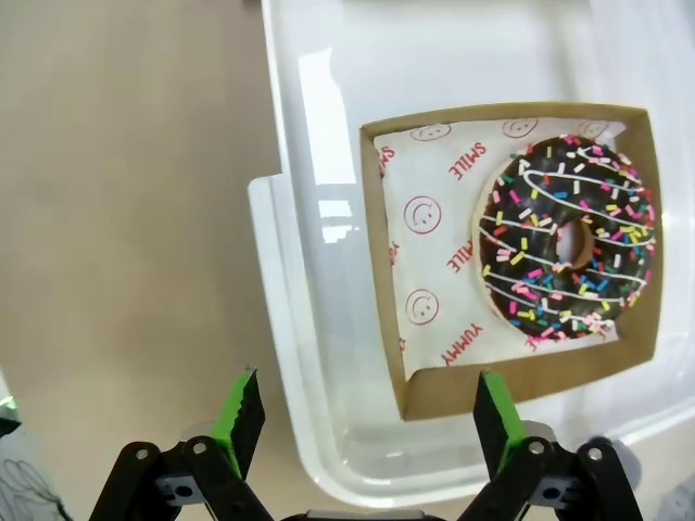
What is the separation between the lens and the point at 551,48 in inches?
6.20

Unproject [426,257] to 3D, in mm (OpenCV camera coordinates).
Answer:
(36, -5, 180)

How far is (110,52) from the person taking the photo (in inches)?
6.98

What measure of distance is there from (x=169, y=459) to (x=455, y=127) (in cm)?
17.1

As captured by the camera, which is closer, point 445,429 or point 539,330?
point 539,330

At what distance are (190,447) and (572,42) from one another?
24.0 cm

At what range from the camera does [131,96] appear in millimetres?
182

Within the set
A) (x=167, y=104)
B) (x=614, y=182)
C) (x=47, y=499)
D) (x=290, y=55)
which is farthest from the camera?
(x=47, y=499)

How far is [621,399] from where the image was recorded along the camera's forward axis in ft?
0.628

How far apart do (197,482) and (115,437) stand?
19.6cm

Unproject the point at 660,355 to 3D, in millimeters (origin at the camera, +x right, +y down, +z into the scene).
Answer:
(202, 56, 193)

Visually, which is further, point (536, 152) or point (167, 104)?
point (167, 104)

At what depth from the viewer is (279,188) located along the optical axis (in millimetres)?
165

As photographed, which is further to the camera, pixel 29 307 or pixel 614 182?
pixel 29 307

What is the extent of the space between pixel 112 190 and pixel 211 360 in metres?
0.112

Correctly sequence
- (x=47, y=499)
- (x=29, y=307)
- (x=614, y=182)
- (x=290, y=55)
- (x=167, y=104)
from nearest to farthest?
(x=614, y=182)
(x=290, y=55)
(x=167, y=104)
(x=29, y=307)
(x=47, y=499)

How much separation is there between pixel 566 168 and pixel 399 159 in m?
0.073

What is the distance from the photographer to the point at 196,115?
0.184 meters

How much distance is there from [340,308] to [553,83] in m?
0.155

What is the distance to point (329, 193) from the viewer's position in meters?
0.175

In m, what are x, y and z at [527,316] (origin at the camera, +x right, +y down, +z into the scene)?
(0.077, 0.021, 0.158)

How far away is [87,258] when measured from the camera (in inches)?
7.90

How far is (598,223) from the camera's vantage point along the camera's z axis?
14.8 centimetres
